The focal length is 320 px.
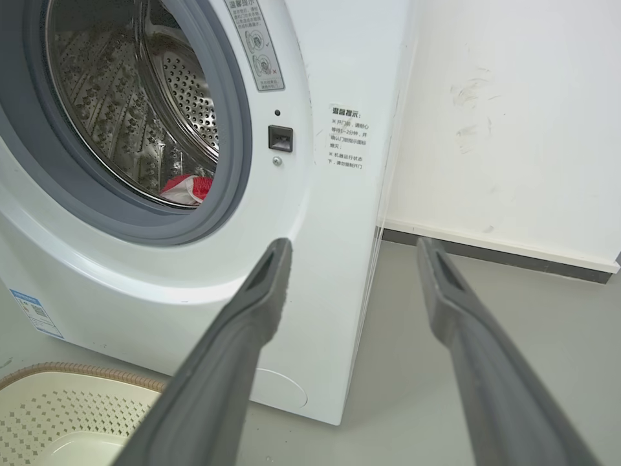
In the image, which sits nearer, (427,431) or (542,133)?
(427,431)

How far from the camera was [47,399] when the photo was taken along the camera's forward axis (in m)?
0.480

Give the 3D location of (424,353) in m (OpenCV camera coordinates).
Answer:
(0.239, 0.255, 0.649)

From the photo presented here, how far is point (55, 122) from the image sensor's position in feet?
1.511

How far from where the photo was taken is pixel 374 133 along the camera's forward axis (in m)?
0.244

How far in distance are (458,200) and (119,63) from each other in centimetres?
84.5

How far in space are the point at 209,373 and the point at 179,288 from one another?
41.9 cm

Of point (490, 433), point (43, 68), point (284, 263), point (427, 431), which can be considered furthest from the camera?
point (427, 431)

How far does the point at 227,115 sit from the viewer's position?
0.294 m

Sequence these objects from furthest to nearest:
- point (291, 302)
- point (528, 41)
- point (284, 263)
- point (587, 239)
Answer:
point (587, 239) → point (528, 41) → point (291, 302) → point (284, 263)

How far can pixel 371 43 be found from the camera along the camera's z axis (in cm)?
21.2

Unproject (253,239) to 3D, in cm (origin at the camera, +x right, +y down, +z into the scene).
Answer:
(-6.3, 0.6, 37.1)

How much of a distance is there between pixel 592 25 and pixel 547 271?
62.2 cm

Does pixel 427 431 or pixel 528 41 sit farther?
pixel 528 41

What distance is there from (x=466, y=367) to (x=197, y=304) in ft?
1.342

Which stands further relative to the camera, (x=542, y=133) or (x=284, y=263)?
(x=542, y=133)

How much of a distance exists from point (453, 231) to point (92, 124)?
0.886 meters

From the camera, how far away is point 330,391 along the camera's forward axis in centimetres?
46.4

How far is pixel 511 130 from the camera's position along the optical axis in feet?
2.320

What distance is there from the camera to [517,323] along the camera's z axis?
70.6cm

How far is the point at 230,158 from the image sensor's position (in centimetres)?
31.8

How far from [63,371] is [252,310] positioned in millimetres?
524

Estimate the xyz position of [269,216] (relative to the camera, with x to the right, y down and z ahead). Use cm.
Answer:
(-4.3, -1.8, 34.5)
